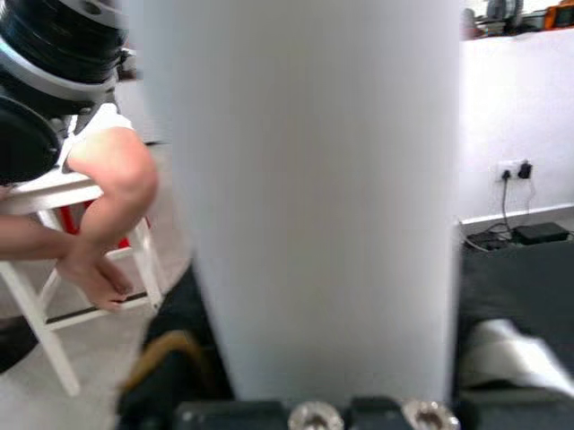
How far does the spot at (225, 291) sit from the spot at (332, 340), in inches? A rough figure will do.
1 in
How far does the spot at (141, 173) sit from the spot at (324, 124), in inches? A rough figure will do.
33 in
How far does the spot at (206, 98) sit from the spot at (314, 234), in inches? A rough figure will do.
1 in
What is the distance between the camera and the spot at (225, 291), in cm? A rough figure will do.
7 cm
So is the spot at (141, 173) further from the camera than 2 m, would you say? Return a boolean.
false
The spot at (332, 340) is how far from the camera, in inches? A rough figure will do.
3 in
